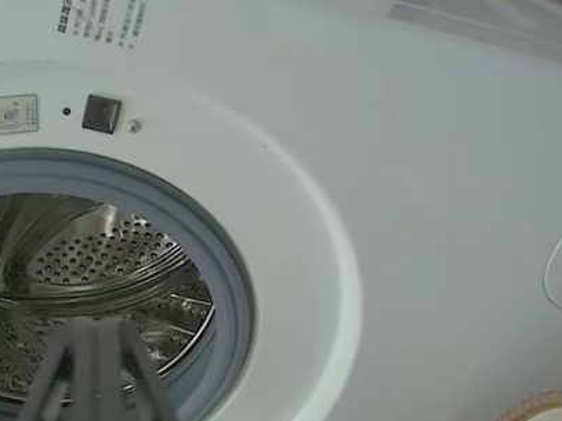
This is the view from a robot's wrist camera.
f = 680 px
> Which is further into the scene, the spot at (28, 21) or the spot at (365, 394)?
spot at (365, 394)
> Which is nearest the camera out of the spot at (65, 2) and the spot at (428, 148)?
spot at (65, 2)
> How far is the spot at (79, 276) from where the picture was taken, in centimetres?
93.0
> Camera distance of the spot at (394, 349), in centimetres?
57.4
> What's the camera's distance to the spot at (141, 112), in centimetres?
43.8
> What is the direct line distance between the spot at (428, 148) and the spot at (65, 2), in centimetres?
24.6
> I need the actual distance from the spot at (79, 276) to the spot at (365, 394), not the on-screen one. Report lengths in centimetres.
48.8
